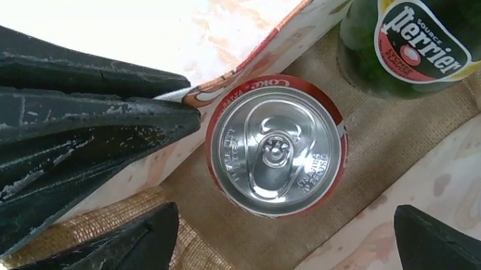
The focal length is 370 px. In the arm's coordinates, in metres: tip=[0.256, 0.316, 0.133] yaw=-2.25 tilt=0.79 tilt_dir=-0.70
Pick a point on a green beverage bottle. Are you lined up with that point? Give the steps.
Green beverage bottle: pixel (424, 24)
Going straight down, the gripper lands at: (286, 204)
Gap right in the image ~ 0.049 m
Gap up in the image ~ 0.070 m
Image right, in the arm's axes = (cos(yaw), sin(yaw)) = (cos(-2.25), sin(-2.25)) = (-0.628, -0.778)
Image up, in the arm's axes = (-sin(yaw), cos(yaw)) = (0.778, -0.628)
Move = gap right * image right + gap up * image up = 0.049 * (-0.628, -0.778) + 0.070 * (0.778, -0.628) = (0.024, -0.082) m
Goal = tip + move = (0.256, 0.316) + (0.024, -0.082) = (0.280, 0.234) m
Length of the move = sqrt(0.024**2 + (-0.082)**2) = 0.085 m
Lined up (within 0.02 m)? 0.085 >= 0.02, so no
